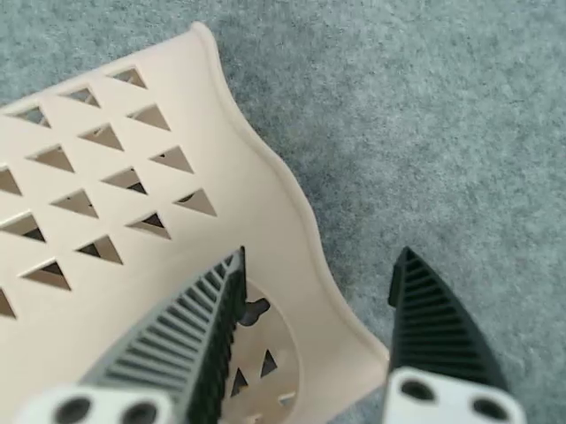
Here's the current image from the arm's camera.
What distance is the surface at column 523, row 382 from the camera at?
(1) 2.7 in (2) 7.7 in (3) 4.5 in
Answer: (2)
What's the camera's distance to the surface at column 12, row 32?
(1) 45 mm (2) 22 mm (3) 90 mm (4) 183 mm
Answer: (4)
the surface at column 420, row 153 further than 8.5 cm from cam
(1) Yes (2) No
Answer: (1)
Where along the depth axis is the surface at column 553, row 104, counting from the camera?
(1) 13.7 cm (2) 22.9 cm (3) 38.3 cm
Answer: (2)
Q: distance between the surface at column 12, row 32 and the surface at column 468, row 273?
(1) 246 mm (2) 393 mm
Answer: (1)
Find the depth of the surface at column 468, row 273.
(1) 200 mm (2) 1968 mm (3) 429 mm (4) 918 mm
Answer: (1)
